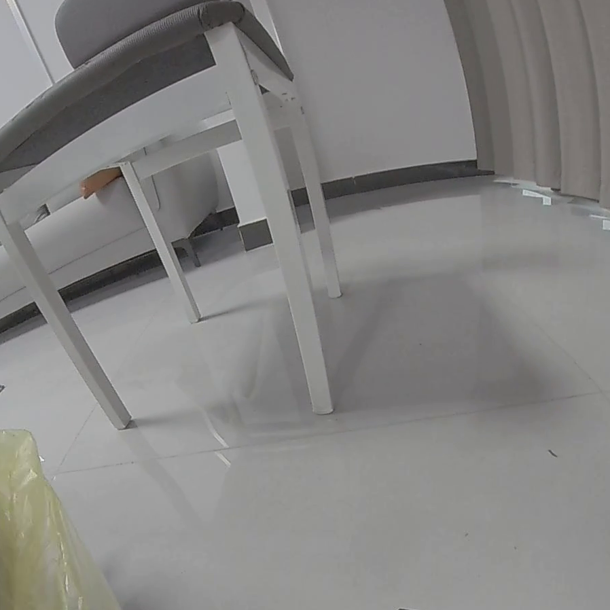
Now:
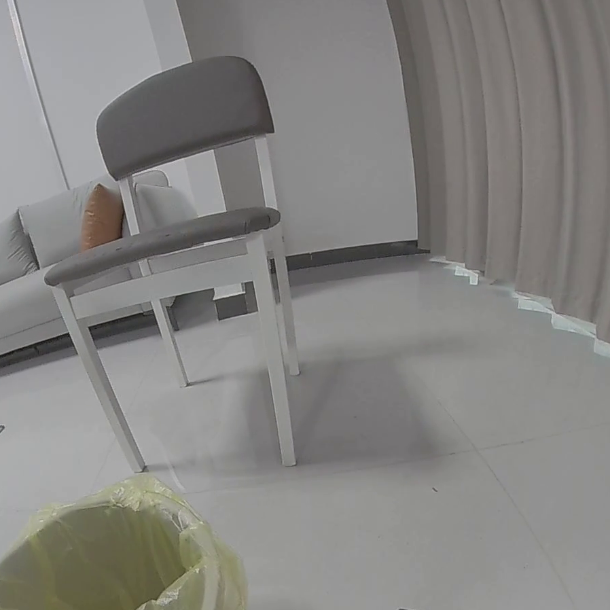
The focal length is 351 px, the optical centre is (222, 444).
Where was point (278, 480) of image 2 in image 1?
[312, 436]
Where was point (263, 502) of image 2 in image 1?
[280, 469]
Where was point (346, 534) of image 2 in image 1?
[410, 527]
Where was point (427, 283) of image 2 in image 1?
[492, 204]
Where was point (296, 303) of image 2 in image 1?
[336, 225]
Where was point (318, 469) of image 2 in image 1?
[369, 419]
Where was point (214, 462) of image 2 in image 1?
[218, 411]
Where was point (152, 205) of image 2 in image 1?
hidden
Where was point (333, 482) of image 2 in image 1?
[389, 438]
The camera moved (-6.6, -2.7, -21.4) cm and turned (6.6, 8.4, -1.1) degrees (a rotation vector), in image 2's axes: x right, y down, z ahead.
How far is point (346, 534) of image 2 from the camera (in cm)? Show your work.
Same point in image 1: (410, 527)
Lens distortion: too large to triangulate
Estimated depth ~ 51.5 cm
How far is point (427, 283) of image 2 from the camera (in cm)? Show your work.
Same point in image 1: (492, 204)
Lens distortion: too large to triangulate
Estimated depth ~ 138.1 cm
